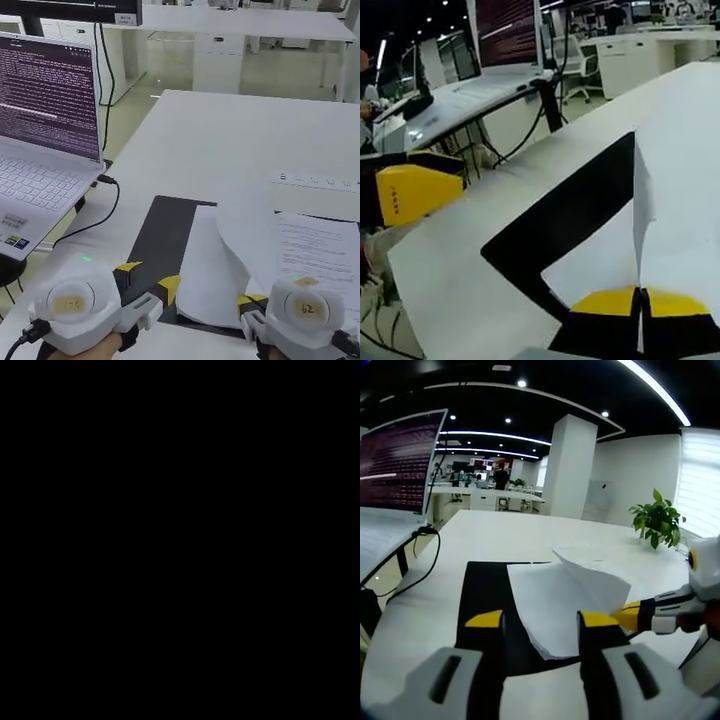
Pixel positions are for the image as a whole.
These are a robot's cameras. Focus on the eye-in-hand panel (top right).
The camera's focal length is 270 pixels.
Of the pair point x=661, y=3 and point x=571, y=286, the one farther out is point x=661, y=3.
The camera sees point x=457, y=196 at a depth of 138 mm.
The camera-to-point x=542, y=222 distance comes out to 306 mm.
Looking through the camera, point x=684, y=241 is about 203 mm away.
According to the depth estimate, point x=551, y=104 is 610 mm from the camera.
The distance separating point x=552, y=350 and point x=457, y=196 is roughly 95 mm.
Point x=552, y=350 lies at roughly 64 mm from the camera.
